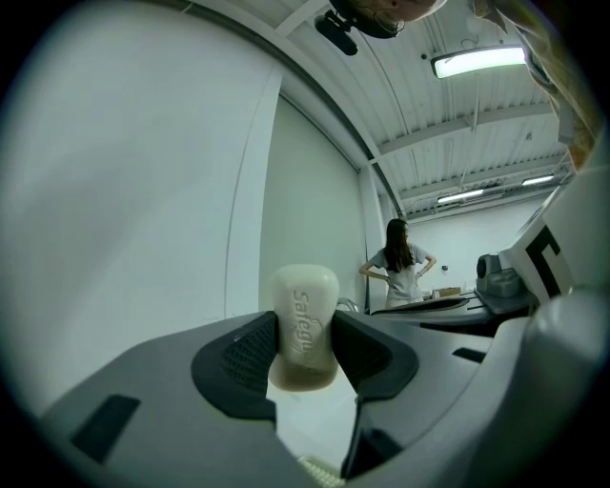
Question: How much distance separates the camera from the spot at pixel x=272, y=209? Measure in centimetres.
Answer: ~75.5 centimetres

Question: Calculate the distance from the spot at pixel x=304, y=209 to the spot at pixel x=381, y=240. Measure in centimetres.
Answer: ~132.0 centimetres

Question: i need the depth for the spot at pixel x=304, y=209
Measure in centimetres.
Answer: ~96.3 centimetres

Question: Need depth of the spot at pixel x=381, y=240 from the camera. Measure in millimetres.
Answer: ~1775 millimetres

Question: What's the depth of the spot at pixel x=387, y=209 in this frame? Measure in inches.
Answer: ~106.3 inches

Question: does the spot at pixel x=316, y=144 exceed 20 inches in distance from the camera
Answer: yes

